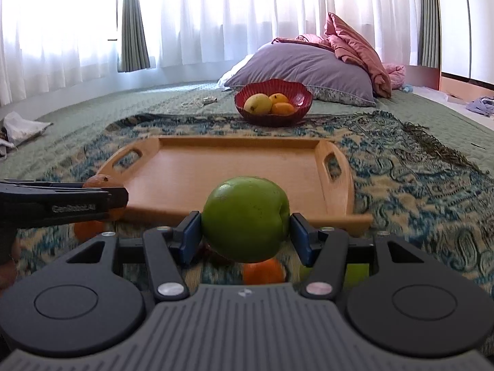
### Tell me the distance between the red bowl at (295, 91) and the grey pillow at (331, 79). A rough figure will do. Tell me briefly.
I'd say 32 centimeters.

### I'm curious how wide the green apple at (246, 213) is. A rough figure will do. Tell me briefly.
Close to 5 centimeters.

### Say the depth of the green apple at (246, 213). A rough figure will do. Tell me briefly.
I'd estimate 12 centimeters.

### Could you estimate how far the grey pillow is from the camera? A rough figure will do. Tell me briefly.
The camera is 95 centimeters from the grey pillow.

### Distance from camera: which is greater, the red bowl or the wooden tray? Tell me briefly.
The red bowl is further away.

